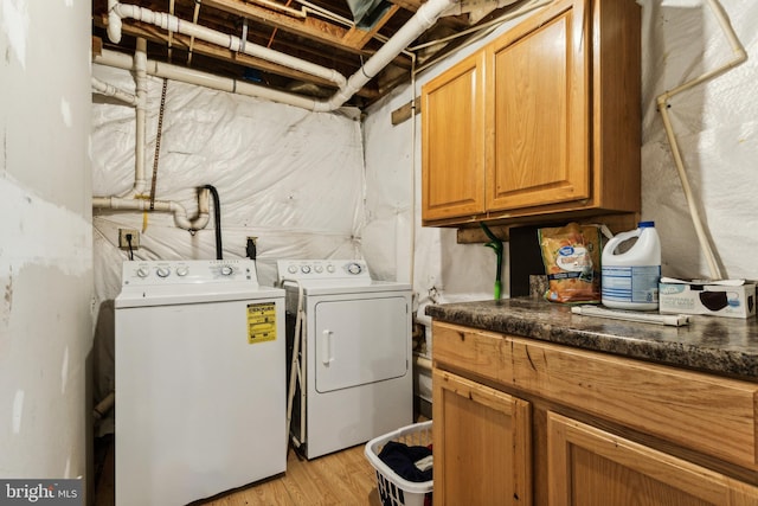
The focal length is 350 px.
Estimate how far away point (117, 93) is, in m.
2.071
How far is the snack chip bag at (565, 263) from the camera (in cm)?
136.4
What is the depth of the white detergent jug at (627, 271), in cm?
110.2
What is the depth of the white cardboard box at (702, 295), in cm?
100.4
